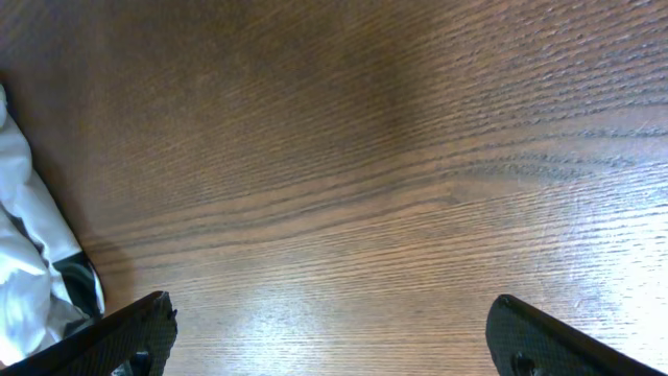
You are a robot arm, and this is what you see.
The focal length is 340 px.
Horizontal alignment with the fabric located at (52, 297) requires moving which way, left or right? left
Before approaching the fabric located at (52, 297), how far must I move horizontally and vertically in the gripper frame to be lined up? 21.8 centimeters to the left; 11.6 centimeters down.
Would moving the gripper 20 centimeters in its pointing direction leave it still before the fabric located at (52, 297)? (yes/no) No.
